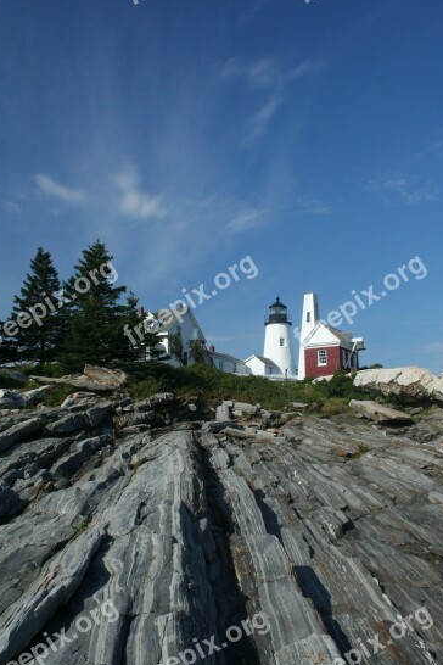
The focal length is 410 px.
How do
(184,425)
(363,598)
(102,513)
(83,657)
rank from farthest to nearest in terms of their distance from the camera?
(184,425), (102,513), (363,598), (83,657)

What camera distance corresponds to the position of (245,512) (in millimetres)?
10035

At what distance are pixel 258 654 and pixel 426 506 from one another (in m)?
7.93

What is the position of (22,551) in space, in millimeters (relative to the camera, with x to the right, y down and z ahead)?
(-3607, 3972, 7294)

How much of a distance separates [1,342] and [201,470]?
25.7 meters

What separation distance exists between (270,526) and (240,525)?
0.79 meters

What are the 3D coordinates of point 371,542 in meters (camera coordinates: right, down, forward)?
(3.53, 4.94, 9.37)

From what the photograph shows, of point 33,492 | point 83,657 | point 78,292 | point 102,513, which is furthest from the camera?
point 78,292

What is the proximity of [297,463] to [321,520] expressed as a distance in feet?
14.7

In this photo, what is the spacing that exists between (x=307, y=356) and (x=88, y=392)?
3133cm

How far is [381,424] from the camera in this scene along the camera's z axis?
77.8 feet

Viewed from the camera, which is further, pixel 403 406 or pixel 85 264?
pixel 85 264

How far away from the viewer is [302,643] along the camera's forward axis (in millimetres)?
5471

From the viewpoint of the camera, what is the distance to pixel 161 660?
476 centimetres

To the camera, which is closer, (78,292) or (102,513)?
(102,513)

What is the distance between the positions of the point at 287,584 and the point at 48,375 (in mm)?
24537

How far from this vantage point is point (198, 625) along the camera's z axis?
18.5ft

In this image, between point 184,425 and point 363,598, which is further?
point 184,425

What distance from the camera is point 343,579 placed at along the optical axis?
752 cm

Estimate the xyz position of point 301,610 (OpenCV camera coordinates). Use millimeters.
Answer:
(1250, 4369, 6242)

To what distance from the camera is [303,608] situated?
627 cm

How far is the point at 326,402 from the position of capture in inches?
1161

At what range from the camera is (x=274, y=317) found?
194 feet
